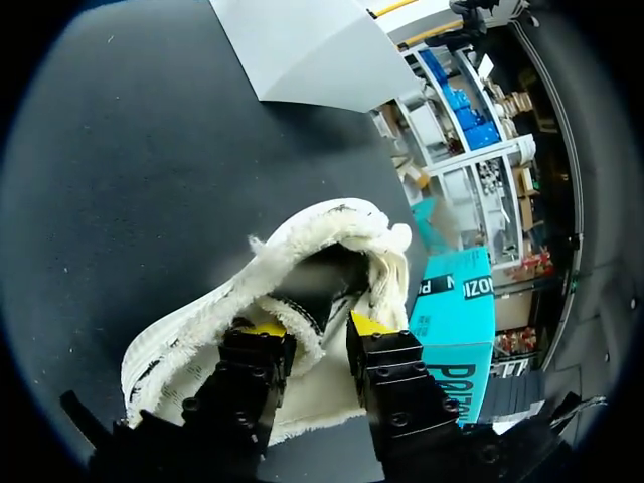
the surface at (342, 63) camera distance (cm): 16.7
depth to the teal box near (458, 333) (cm): 25.3
how much farther the surface at (459, 186) is than the surface at (373, 143) (cm): 133.6
farther of the surface at (424, 296) and the surface at (169, 89): surface at (424, 296)
